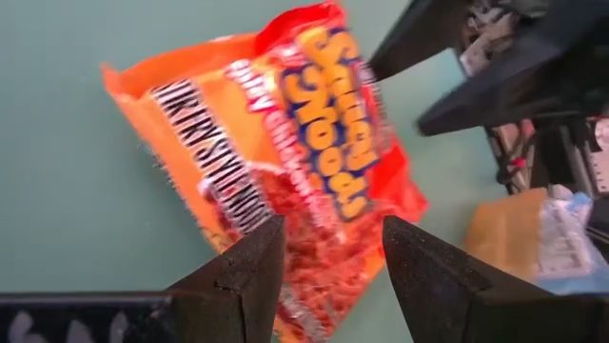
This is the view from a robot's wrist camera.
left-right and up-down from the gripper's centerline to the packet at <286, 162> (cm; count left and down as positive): 1.8, -1.8
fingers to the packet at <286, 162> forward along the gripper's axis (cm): 2.0
